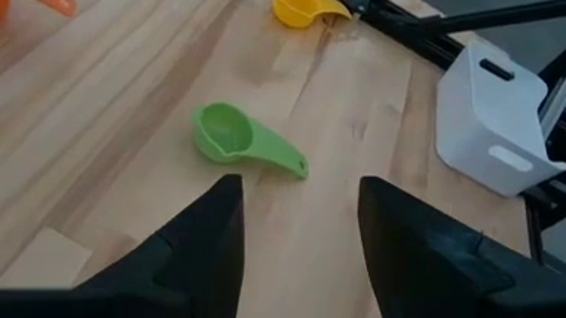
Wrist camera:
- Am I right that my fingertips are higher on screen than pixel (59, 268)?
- yes
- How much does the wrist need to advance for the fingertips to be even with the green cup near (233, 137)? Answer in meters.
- 0.343 meters
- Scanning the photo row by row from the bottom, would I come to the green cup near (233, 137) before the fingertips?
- no
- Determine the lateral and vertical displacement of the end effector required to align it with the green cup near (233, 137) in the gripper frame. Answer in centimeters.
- 4.2 centimeters left, 12.4 centimeters down
